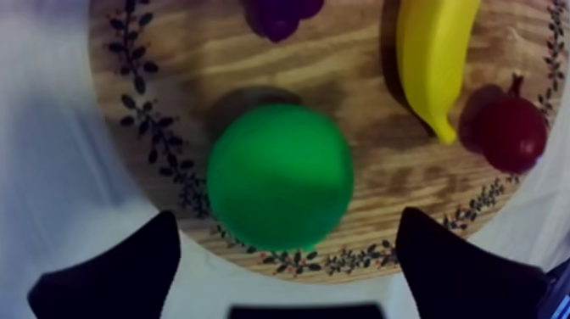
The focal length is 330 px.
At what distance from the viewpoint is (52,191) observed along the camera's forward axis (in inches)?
6.67

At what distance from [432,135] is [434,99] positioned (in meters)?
0.048

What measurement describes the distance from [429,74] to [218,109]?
0.364 ft

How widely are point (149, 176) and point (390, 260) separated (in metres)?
0.178

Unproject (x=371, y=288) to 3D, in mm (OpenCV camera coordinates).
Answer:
(73, 105, 254)

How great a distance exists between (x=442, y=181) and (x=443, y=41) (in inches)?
4.38

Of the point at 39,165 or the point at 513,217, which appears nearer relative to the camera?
the point at 39,165

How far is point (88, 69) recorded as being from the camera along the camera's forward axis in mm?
147

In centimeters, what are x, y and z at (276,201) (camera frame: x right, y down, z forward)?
(-0.3, 1.6, 13.6)

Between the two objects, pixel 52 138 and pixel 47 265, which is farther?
pixel 47 265

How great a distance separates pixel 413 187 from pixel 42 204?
0.252 meters

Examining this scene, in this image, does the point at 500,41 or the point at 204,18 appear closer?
the point at 204,18

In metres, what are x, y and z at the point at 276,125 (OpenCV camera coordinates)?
(-0.003, -0.015, 0.133)

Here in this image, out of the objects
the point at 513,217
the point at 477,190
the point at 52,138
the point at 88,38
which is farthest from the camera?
the point at 513,217

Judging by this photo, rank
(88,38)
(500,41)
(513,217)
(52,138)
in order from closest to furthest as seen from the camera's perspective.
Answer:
(88,38)
(52,138)
(500,41)
(513,217)

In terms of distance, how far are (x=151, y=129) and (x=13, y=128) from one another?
96 mm

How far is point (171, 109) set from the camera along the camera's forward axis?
160mm

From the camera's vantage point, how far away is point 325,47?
16.7 cm

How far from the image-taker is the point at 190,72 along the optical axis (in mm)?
157

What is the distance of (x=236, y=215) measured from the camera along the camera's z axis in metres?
0.142

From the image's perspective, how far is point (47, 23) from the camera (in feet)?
0.427

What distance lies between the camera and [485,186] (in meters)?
0.221

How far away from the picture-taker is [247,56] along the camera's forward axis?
0.531ft
